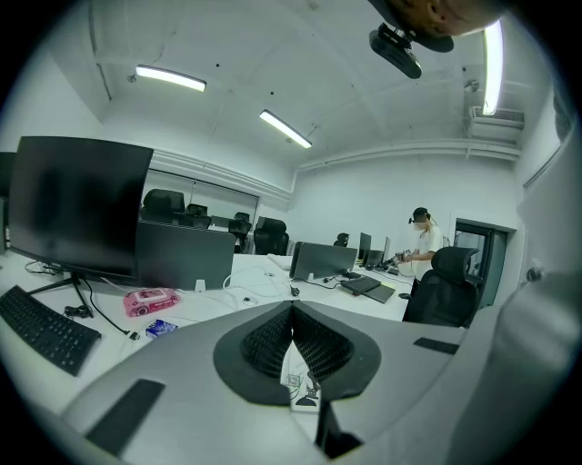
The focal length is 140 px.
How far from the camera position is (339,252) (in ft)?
3.461

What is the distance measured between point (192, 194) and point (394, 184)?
4434 millimetres

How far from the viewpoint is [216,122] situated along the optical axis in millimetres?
2386

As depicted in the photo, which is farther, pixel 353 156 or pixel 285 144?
pixel 285 144

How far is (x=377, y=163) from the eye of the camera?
2.398 meters

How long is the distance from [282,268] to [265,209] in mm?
3195

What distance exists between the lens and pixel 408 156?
1.933m

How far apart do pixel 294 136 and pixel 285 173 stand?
1.505 meters

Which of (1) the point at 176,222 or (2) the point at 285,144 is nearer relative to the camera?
(1) the point at 176,222

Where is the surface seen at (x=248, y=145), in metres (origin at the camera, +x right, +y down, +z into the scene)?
(-1.036, -2.199, 2.993)

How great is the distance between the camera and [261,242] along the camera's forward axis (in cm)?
162.1

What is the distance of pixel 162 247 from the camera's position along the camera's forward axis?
0.372 meters

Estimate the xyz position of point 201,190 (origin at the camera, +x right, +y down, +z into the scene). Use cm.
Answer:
(-223.4, -110.0, 301.4)

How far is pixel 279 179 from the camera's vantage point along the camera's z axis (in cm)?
371.1

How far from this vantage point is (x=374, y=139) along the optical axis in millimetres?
2391

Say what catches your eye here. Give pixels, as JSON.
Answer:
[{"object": "book", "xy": [299, 384]}]

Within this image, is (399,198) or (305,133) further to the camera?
(305,133)

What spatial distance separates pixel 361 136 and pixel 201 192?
4008 millimetres
